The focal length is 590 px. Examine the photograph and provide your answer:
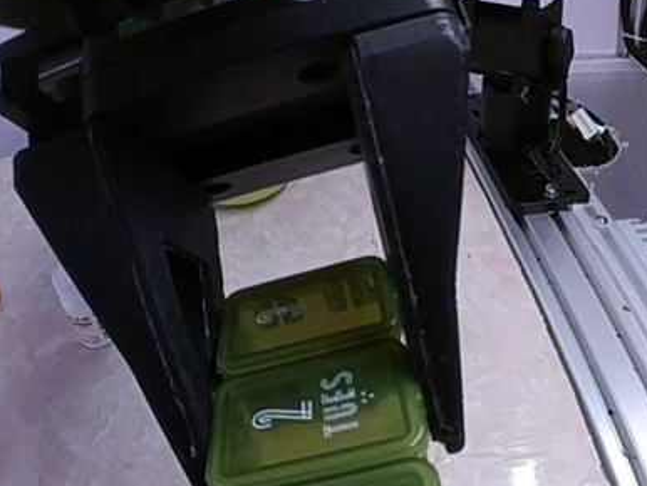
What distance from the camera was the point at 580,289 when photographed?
37.2 cm

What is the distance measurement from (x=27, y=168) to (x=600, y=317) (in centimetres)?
34.8

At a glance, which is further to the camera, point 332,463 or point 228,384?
point 228,384

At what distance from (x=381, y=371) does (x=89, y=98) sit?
7.3 cm

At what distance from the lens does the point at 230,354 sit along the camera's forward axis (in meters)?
0.121

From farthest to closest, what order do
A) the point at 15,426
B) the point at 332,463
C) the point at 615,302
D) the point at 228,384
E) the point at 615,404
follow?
1. the point at 615,302
2. the point at 15,426
3. the point at 615,404
4. the point at 228,384
5. the point at 332,463

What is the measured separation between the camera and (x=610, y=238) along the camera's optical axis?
40.8 cm

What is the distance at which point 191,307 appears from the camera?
0.119m

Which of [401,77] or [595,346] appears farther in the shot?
[595,346]

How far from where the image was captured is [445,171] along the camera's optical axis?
0.096 meters

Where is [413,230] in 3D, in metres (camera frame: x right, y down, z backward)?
(0.015, -0.002, -0.097)

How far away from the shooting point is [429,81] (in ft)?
0.306

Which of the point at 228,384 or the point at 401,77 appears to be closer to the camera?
the point at 401,77

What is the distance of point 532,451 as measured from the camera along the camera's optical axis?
28.6 centimetres

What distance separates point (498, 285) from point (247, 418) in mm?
309

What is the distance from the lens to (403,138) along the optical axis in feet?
0.312

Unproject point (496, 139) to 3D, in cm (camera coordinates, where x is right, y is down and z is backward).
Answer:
(14.9, -8.9, -49.1)

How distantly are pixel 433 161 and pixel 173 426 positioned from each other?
0.066 meters

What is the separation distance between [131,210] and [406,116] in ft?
0.165

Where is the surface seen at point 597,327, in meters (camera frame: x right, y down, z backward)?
(0.174, 0.052, -0.346)

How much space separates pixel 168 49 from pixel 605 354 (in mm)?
321

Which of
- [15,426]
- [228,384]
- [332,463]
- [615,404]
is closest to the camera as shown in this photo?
[332,463]

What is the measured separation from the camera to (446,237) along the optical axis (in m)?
0.098
